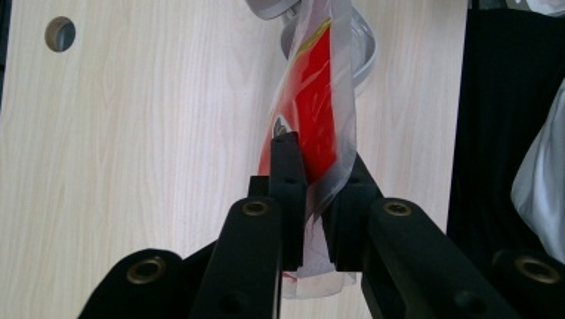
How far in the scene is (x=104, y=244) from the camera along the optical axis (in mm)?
419

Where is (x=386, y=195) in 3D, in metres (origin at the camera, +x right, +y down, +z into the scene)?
(0.116, 0.040, 0.355)

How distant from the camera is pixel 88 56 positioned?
0.43 metres

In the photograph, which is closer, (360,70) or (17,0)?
(360,70)

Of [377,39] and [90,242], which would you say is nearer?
[377,39]

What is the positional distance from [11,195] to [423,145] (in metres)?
0.55

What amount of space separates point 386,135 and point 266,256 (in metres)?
0.32

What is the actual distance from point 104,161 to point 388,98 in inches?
14.36

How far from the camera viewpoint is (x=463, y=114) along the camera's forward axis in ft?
1.38

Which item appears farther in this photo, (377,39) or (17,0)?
(17,0)

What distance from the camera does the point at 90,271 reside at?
0.42 metres

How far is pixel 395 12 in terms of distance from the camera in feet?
1.18

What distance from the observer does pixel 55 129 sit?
1.441 ft

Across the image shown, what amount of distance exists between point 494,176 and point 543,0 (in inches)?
26.93

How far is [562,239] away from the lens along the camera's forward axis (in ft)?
1.11

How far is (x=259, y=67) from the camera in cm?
38.7

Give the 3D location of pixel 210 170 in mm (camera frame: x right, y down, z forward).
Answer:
(-87, 14, 395)

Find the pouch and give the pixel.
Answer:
[311,123]
